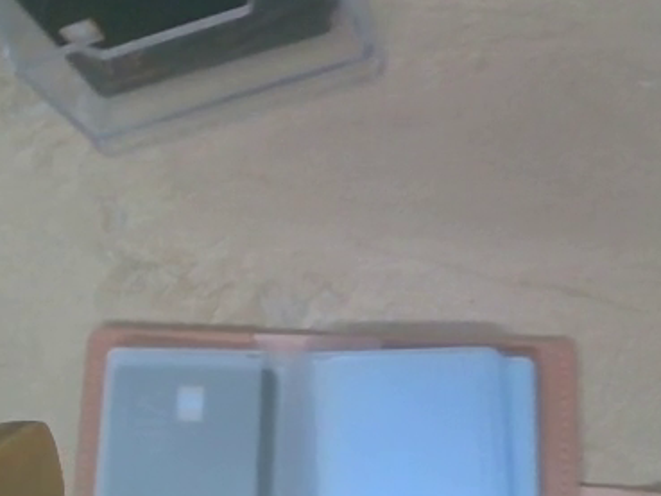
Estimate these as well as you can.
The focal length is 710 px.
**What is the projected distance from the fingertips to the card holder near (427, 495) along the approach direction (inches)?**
about 3.0 inches

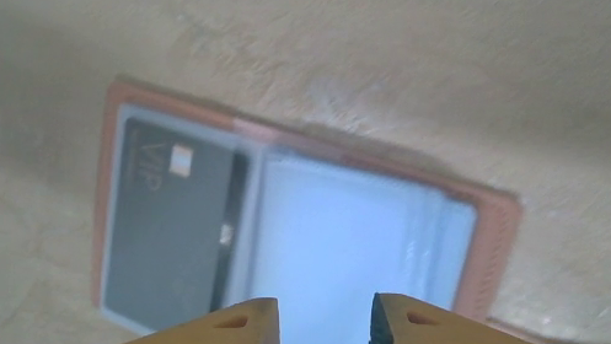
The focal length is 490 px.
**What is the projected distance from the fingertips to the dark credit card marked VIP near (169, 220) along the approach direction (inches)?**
about 3.5 inches

